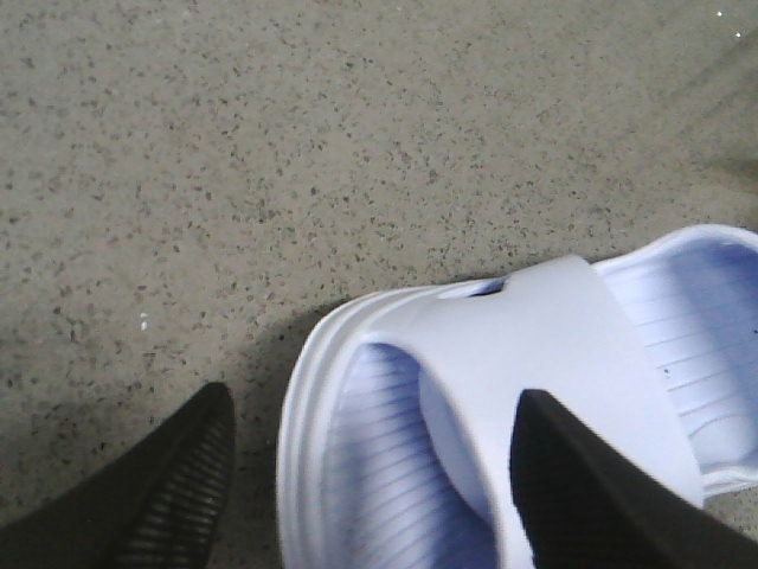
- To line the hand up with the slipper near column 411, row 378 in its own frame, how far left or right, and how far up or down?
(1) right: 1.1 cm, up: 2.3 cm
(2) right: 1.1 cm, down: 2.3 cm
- 2
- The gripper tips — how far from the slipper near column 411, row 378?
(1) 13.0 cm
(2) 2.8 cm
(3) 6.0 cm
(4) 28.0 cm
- 3
